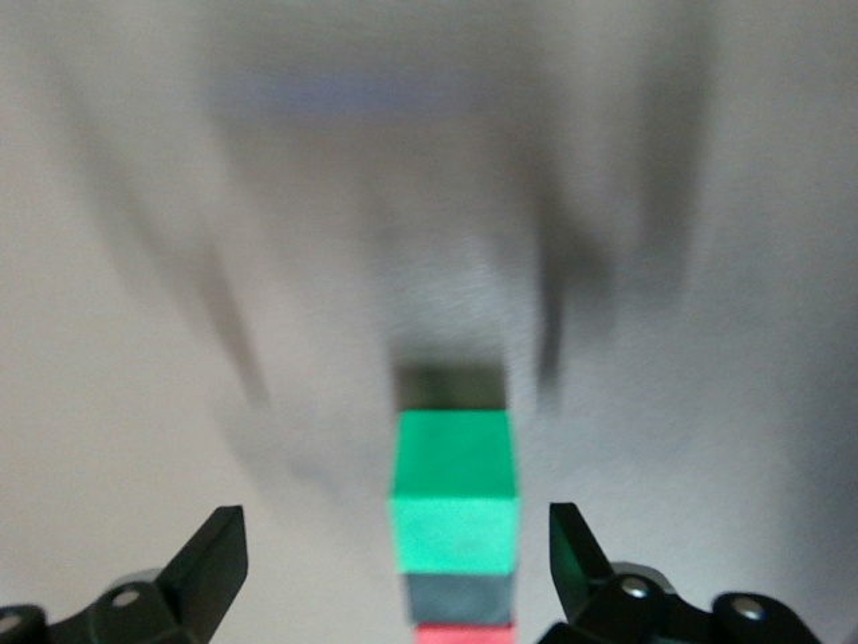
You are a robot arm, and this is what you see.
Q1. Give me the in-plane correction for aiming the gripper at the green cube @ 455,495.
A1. right: 1.7cm, then up: 1.7cm

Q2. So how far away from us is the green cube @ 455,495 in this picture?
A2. 13.8cm

